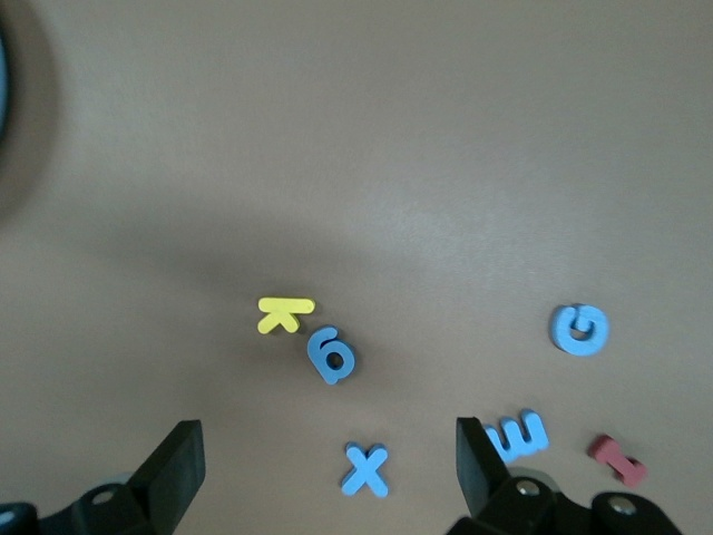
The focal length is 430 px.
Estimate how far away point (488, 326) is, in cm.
26.7
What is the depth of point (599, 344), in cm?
26.0
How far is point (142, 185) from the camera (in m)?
0.264
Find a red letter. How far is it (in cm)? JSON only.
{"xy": [615, 459], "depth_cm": 26.4}
